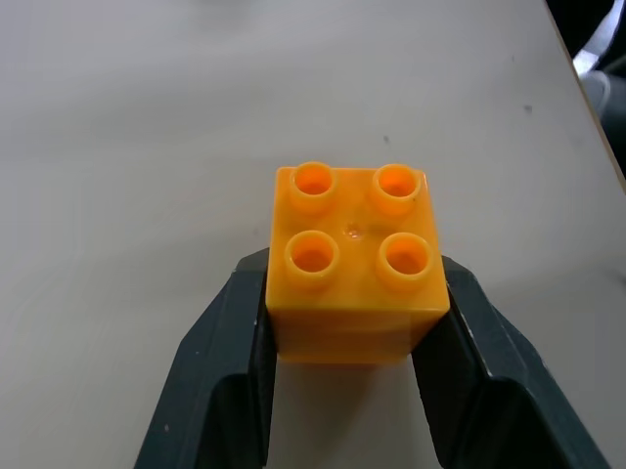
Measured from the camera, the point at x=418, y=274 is 6.8 centimeters away.
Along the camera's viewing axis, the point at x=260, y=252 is 8.8 centimeters out.
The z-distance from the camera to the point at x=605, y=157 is 12.8 centimeters.
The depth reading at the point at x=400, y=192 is 8.3 centimeters.
